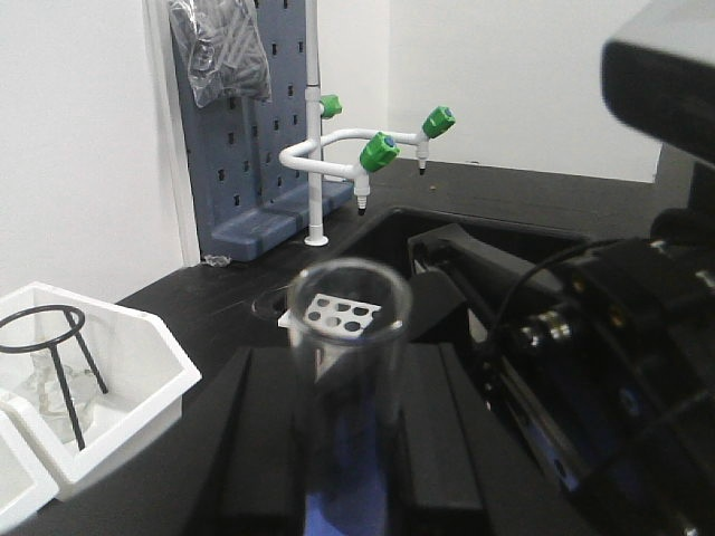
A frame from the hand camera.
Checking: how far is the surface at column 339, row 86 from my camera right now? 52 inches
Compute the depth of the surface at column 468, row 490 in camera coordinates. 3 inches
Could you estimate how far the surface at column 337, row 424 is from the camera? 3 inches
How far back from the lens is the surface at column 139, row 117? 32 inches
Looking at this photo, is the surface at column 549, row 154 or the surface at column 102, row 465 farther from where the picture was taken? the surface at column 549, row 154
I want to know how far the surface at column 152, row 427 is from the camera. 21 inches
